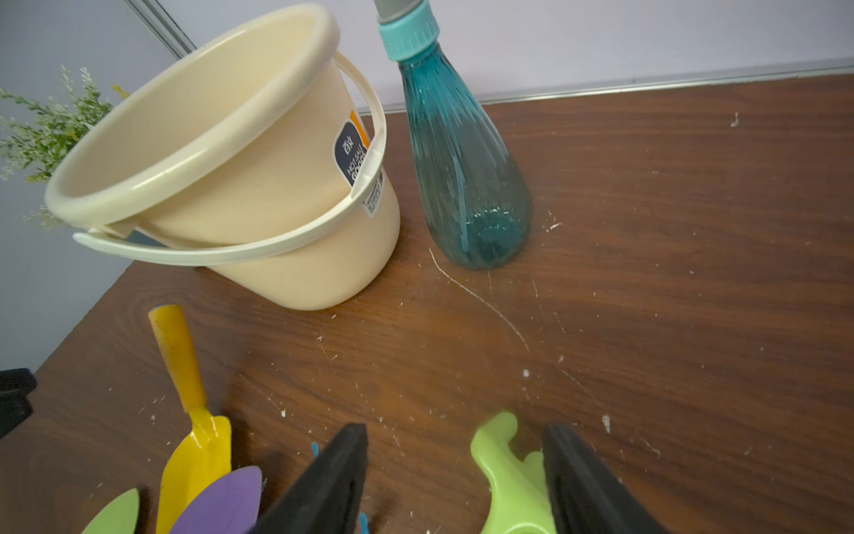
Closer to the TCP: the purple trowel or the yellow scoop? -> the purple trowel
